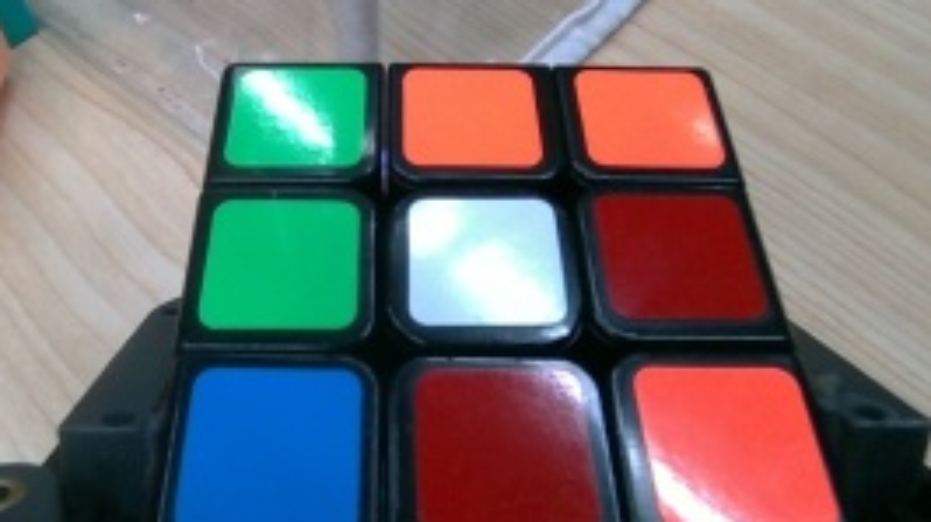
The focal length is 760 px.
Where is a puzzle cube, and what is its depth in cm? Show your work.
Pixel: (502, 303)
Edges: (182, 359), (794, 367)
Apparent size = √((794 - 182)² + (367 - 359)²) = 612 px
Real size ≈ 5.5 cm
Distance from the camera = focal length × real size / apparent size = 760 × 5.5 / 612 = 6.8 cm
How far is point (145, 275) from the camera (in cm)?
15.1
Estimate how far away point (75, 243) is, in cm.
15.6
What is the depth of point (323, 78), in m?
0.089
